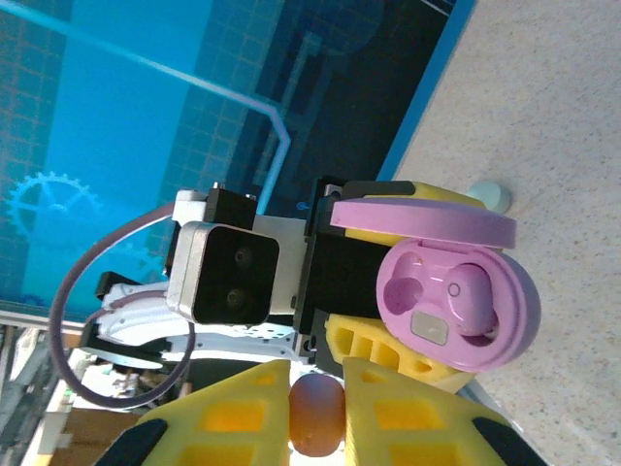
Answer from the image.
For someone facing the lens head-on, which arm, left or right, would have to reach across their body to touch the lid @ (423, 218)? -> Right.
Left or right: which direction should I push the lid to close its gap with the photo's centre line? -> Left.
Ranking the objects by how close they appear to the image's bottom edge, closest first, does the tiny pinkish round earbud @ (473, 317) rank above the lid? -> Yes.
